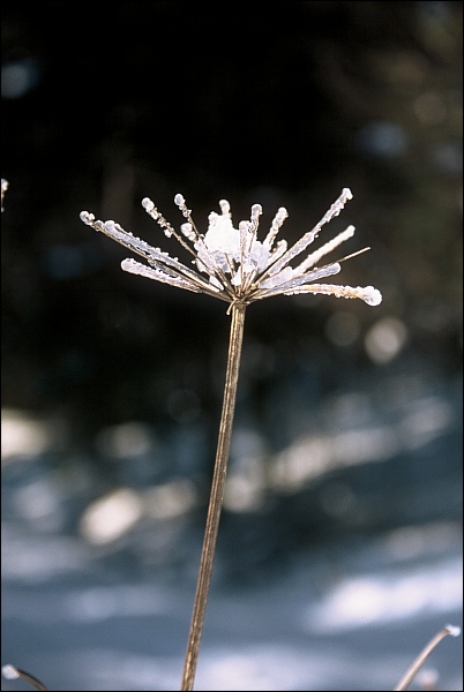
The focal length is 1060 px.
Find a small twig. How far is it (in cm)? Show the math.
Position in the image: (424, 656)
Edges: (394, 691), (453, 625)
Apparent span = √((453 − 394)² + (691 − 625)²) = 89 px
Real span ≈ 2.5 cm
Distance = focal length × real span / apparent span = 1060 × 2.5 / 89 = 29.8 cm
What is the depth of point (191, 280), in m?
0.267
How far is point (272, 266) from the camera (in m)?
0.264
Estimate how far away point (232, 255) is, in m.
0.264
